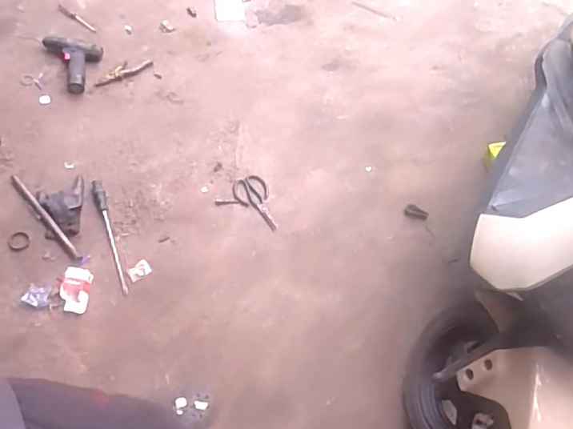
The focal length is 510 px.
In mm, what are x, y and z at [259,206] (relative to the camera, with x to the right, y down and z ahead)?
(-80, -23, 1521)

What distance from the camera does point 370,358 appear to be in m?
1.358

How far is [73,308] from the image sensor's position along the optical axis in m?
1.321

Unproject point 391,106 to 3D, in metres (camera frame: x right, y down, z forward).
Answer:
(0.358, -0.369, 1.740)

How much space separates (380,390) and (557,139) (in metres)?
0.795

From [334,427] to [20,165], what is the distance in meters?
1.166

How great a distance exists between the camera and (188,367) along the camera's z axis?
1296 mm

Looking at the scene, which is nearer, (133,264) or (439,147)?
(133,264)

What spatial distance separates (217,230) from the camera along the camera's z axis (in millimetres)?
1474

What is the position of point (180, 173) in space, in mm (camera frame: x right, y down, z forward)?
(-323, -126, 1557)

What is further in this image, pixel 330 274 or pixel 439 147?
pixel 439 147

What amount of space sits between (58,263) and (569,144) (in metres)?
1.390

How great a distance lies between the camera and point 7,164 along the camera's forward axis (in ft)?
4.975

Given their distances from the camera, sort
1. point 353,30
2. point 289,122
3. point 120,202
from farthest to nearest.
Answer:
1. point 353,30
2. point 289,122
3. point 120,202

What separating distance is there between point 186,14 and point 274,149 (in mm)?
682

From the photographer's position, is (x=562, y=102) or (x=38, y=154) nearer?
(x=562, y=102)

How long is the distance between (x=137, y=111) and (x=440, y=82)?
3.398 ft

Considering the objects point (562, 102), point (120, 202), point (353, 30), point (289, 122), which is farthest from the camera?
point (353, 30)

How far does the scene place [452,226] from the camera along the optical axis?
1551mm

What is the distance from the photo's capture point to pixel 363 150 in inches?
65.32

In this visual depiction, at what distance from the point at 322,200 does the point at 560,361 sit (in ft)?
2.589

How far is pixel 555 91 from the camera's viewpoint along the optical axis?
1.339m

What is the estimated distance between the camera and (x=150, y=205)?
1.497 m
